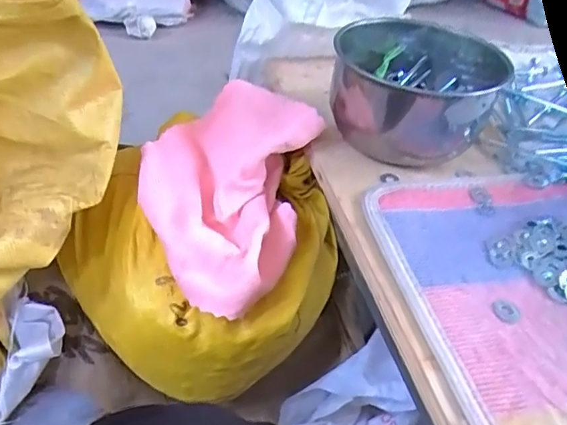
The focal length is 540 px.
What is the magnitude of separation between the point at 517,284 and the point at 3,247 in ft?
1.325

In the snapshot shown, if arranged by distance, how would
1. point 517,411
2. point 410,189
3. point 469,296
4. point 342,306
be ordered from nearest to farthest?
point 517,411, point 469,296, point 410,189, point 342,306

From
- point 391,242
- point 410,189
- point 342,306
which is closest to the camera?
point 391,242

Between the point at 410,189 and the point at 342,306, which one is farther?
the point at 342,306

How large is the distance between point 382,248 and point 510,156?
0.230 metres

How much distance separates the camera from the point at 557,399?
35.3 cm

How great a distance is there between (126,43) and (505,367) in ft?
5.635

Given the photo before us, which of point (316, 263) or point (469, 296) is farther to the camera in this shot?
point (316, 263)

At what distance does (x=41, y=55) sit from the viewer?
18.86 inches

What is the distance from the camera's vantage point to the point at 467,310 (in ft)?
1.322

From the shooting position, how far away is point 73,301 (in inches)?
21.53

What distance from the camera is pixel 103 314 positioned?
51.2 cm

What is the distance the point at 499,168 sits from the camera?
56.9 cm

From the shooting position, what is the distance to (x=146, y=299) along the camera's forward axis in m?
0.490

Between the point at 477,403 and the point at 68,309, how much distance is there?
40.4 centimetres

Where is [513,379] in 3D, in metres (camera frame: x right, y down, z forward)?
(0.151, 0.111, 0.360)

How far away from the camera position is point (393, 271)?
1.422 feet

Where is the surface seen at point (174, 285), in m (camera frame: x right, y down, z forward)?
(-0.102, 0.068, 0.493)

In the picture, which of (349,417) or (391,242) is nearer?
(391,242)

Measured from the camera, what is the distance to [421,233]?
1.541 ft

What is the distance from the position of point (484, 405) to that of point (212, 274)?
0.800 feet

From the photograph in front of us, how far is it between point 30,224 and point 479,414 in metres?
0.362

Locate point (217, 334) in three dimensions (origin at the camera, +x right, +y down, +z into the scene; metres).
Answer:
(-0.060, 0.110, 0.481)
